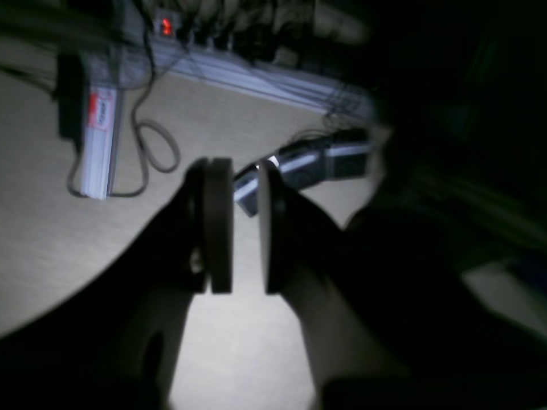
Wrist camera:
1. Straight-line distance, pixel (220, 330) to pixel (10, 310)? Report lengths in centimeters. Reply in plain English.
Pixel (10, 310) lies at a distance from pixel (220, 330) of about 24.1 cm.
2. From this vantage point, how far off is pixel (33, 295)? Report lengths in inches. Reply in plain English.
The camera is separated from pixel (33, 295) by 12.7 in.
